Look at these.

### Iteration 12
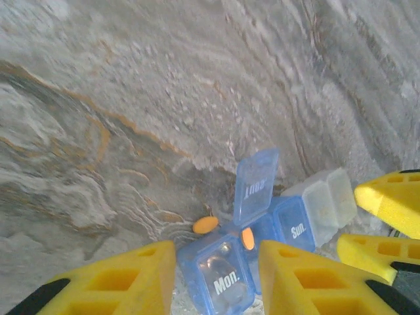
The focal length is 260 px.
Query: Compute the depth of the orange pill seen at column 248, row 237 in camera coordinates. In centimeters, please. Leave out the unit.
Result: 15.3
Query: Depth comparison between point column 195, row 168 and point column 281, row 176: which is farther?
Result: point column 281, row 176
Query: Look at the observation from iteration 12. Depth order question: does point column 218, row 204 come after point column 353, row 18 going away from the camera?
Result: No.

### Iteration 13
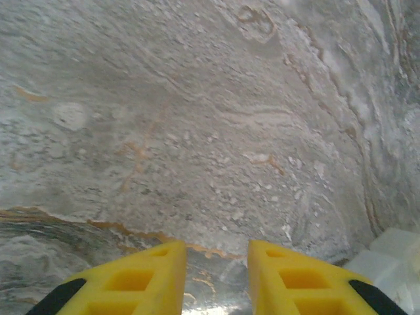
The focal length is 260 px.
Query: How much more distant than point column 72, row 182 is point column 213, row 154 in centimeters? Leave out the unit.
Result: 2.4

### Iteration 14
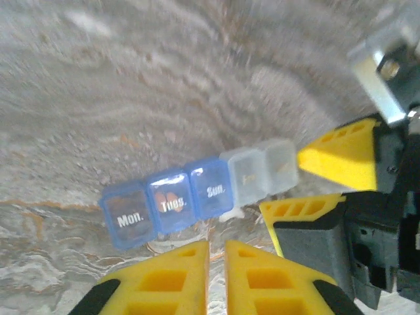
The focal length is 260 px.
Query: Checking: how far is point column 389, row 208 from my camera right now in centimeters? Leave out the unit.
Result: 10.6
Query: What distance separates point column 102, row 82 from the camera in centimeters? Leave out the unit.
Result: 19.0
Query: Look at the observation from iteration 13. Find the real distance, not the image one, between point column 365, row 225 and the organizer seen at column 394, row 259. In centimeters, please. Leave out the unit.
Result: 2.4
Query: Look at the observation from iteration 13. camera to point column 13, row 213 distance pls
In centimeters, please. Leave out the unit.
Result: 8.6
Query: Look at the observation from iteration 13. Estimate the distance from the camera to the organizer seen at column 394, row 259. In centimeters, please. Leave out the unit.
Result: 15.0
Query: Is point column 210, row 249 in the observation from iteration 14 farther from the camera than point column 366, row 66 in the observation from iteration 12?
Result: No.
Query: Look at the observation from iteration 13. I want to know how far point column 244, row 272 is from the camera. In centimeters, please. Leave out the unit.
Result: 12.7
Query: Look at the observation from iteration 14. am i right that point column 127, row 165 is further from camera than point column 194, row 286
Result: Yes.
